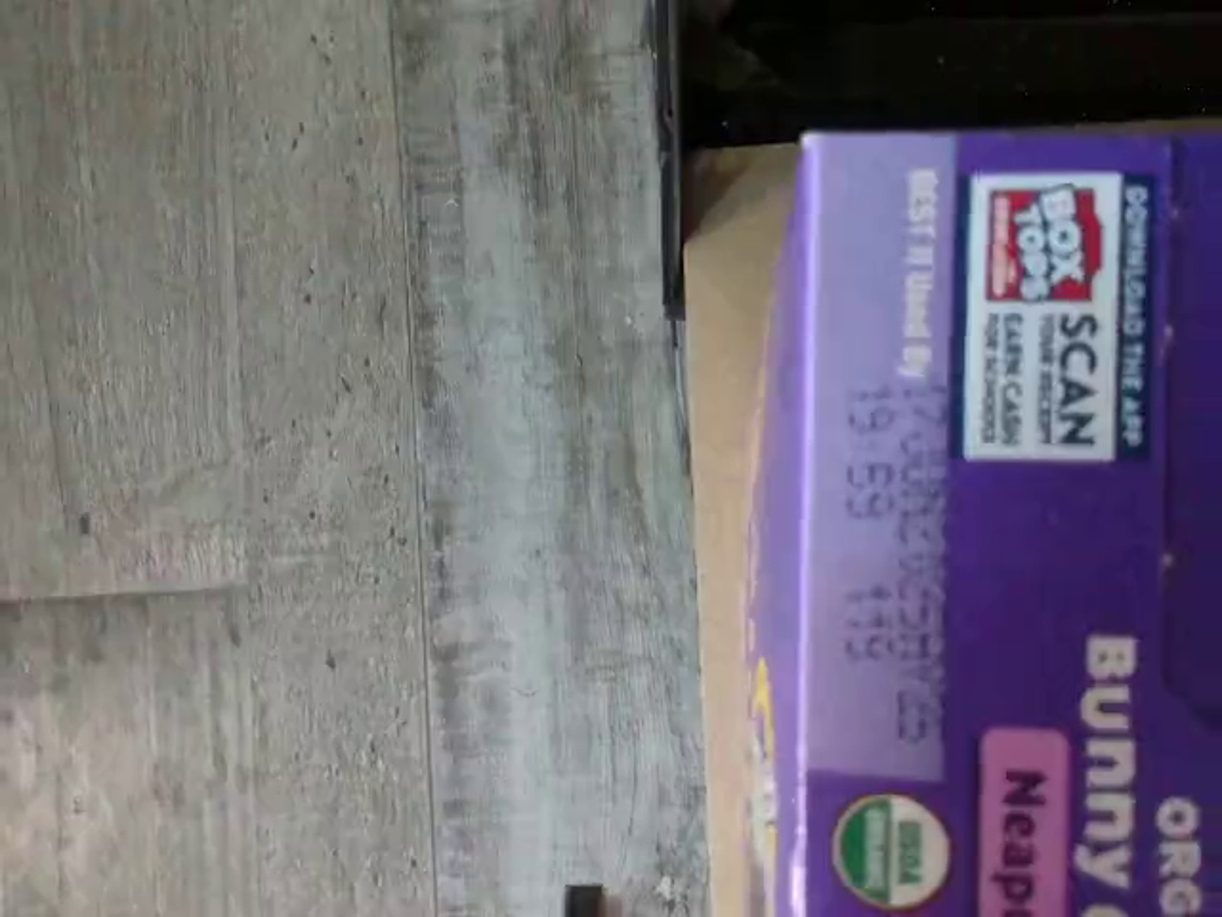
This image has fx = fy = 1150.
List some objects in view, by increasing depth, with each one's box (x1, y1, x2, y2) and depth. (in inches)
purple snack box: [747, 132, 1222, 917]; 3.9 in
brown cardboard box: [684, 145, 796, 917]; 12.0 in

